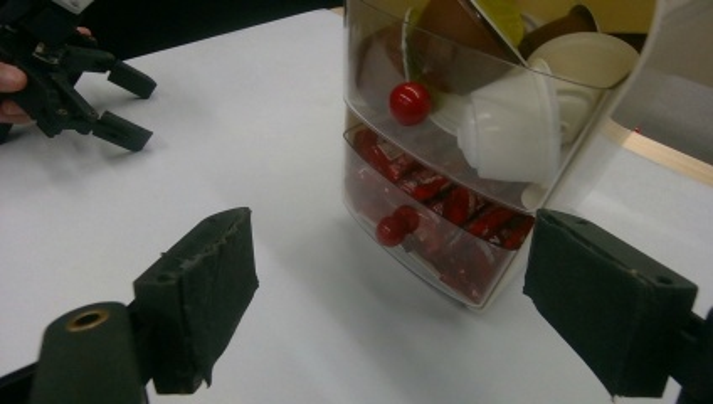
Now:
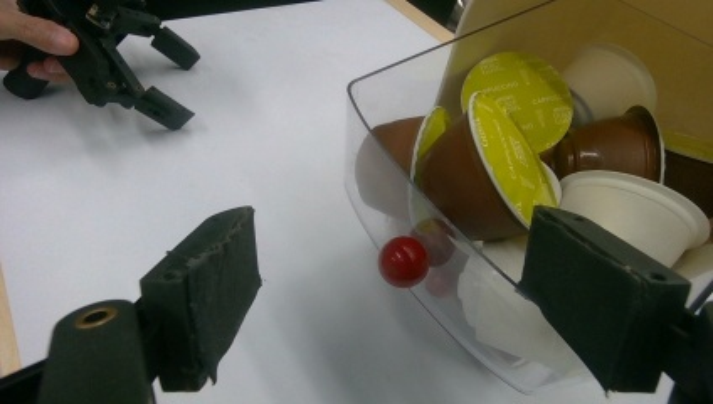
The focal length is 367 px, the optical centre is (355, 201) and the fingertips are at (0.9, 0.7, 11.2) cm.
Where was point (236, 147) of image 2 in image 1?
[198, 158]
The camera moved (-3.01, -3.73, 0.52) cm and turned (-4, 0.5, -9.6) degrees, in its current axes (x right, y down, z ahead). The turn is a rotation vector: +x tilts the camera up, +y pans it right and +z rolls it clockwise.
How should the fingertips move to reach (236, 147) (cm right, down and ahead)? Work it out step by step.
In image 1: (198, 158)
Lens distortion: small
Corrected for the turn = (198, 158) rotated by (4, -0.5, 9.6) degrees = (204, 105)
Disparity in y = 105 − 147 = -42 px
Pixels from centre = 105 − 201 = -96 px
Depth = (focal length × move down − pixels from centre × move ahead) / disparity = (367 × (-3.73) − (-96) × 0.52) / (-42) = (-1368.91 − (-49.92)) / (-42) = -1318.99 / (-42) = 31.4 cm
Right of the camera = (x − centre x) × depth / focal length = (236 − 355) × 31.4 / 367 = -10.2 cm
Down from the camera = (y − centre y) × depth / focal length = (147 − 201) × 31.4 / 367 = -4.6 cm
From the fingertips = (right, down, depth) − fingertips = (-10.2, -4.6, 31.4) − (0.9, 0.7, 11.2) = (-11.1, -5.3, 20.2) cm
If I closed now, would that point be between the fingertips? no
